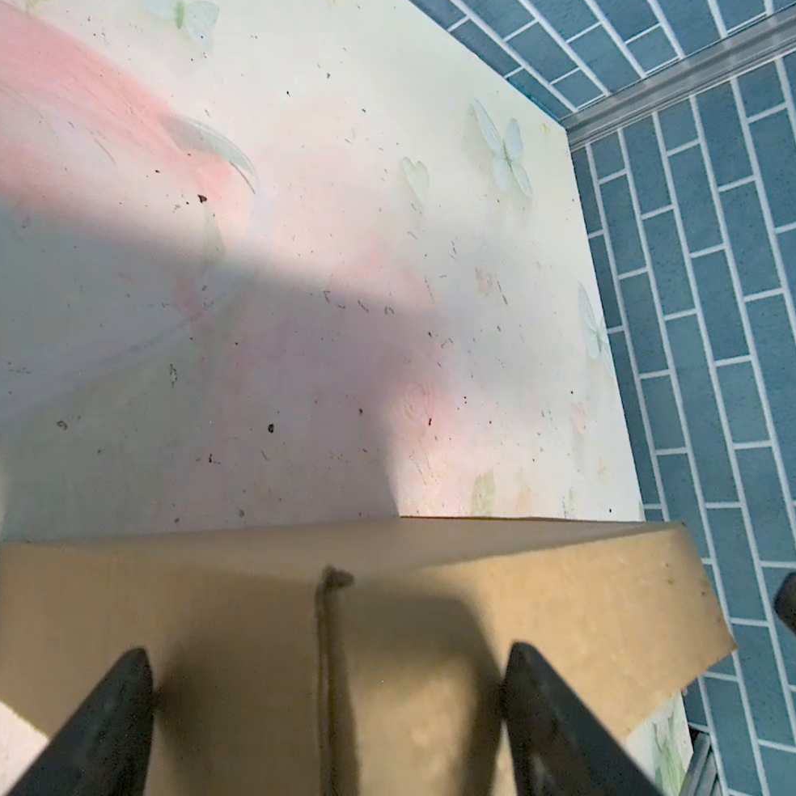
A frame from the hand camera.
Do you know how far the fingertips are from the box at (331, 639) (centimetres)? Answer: 2.7
